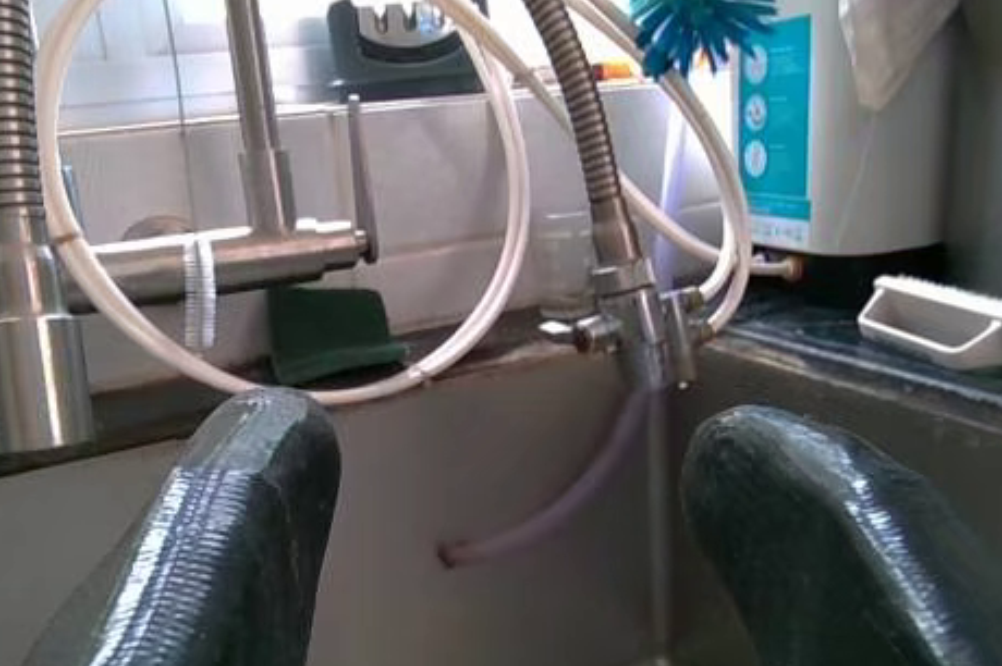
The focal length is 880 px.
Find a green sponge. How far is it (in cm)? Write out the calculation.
Position in the image: (327, 329)
Edge pixels: (271, 336), (393, 336)
Size in the image = 393 - 271 = 122 px
Actual size ~ 6.2 cm
Distance = focal length * actual size / size in the image = 880 * 6.2 / 122 = 44.7 cm
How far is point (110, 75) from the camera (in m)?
0.430
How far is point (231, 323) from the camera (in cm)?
43.5
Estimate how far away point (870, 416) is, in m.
0.364
